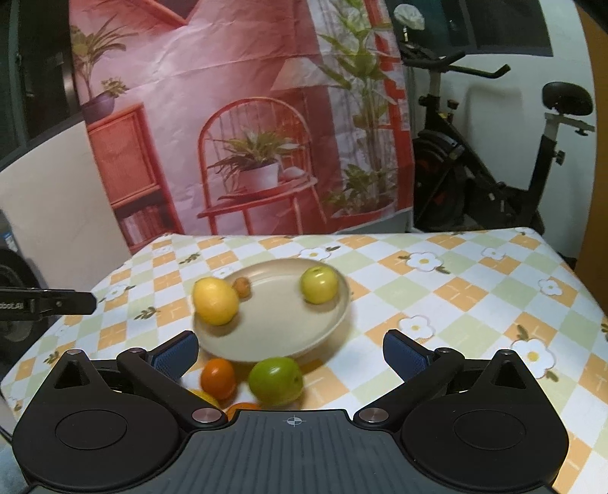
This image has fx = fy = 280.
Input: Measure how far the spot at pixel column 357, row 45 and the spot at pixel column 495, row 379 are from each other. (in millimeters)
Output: 1216 mm
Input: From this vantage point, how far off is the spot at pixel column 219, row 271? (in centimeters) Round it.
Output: 48 cm
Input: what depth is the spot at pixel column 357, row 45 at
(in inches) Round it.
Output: 33 in
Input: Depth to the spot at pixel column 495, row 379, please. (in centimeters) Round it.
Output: 6 cm
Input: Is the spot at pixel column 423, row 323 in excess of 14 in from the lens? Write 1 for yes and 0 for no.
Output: 0
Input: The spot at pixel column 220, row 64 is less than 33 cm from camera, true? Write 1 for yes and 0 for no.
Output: 0
